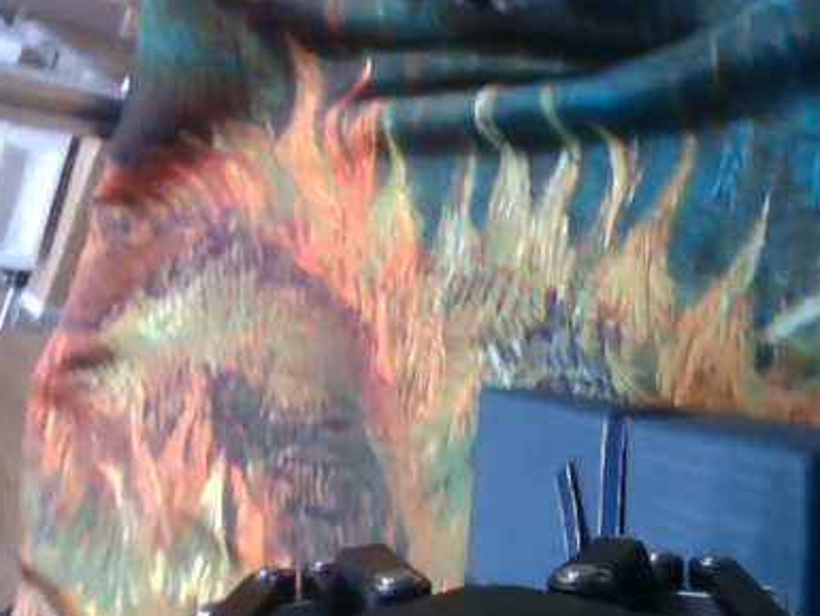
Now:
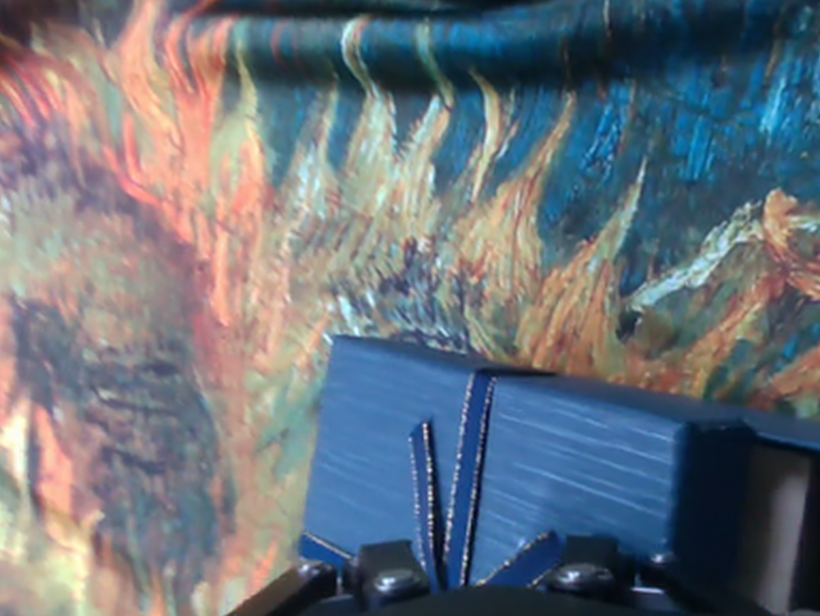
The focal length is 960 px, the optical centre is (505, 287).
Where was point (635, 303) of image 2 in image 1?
[770, 335]
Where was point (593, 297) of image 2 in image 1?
[727, 332]
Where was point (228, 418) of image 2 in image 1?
[397, 468]
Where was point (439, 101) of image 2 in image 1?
[568, 155]
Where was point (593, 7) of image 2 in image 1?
[701, 54]
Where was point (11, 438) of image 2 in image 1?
[210, 496]
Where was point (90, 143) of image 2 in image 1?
[266, 224]
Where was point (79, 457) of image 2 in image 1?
[269, 511]
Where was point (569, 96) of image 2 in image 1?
[690, 139]
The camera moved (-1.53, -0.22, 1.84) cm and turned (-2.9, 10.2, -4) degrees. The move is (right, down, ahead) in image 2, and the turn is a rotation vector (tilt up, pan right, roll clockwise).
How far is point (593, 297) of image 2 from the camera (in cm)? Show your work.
In image 1: (727, 332)
Lens distortion: small
Corrected for the turn = (727, 332) rotated by (2.9, -10.2, 4) degrees = (550, 292)
Parallax in x = 550 - 593 = -43 px
Pixels from centre = 550 - 505 = 45 px
Depth = (focal length × move right - pixels from centre × move ahead) / parallax = (960 × (-1.53) - 45 × 1.84) / (-43) = (-1468.8 - 82.8) / (-43) = -1551.6 / (-43) = 36.1 cm
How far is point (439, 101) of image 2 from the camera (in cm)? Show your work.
In image 1: (568, 155)
Lens distortion: small
Corrected for the turn = (568, 155) rotated by (2.9, -10.2, 4) degrees = (407, 103)
Parallax in x = 407 - 439 = -32 px
Pixels from centre = 407 - 505 = -98 px
Depth = (focal length × move right - pixels from centre × move ahead) / parallax = (960 × (-1.53) - (-98) × 1.84) / (-32) = (-1468.8 - (-180.32)) / (-32) = -1288.48 / (-32) = 40.3 cm
